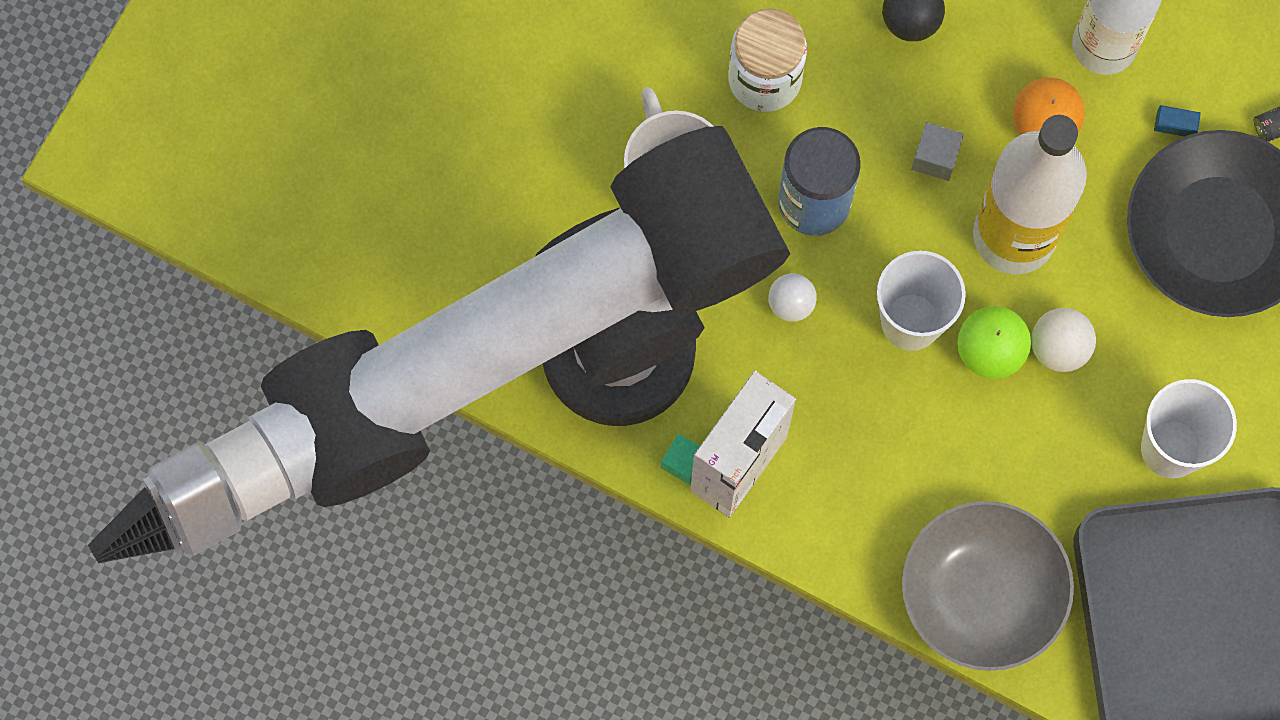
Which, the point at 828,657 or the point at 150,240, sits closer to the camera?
the point at 150,240

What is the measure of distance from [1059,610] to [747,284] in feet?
1.430

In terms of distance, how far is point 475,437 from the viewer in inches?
147.80

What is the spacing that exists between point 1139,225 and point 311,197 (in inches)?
29.28

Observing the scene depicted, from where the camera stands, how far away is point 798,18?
292.0 cm

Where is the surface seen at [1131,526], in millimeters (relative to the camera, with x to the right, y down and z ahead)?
(432, 146, 2808)

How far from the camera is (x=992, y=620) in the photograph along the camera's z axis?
2.787 metres

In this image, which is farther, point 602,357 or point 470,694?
point 470,694

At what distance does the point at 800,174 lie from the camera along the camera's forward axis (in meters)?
2.758

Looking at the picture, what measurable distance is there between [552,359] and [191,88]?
42.3cm

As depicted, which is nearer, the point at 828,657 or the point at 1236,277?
the point at 1236,277

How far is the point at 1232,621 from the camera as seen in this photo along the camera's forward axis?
2.789 meters

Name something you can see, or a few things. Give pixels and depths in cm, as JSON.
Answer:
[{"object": "block", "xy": [680, 458], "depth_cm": 279.3}, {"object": "jar", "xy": [767, 60], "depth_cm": 280.2}]

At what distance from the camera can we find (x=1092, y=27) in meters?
2.824

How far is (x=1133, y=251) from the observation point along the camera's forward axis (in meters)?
2.844

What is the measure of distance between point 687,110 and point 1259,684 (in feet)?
2.364

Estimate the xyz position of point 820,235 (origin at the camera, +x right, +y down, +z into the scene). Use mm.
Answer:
(162, -112, 2872)

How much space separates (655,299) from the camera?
2563 mm
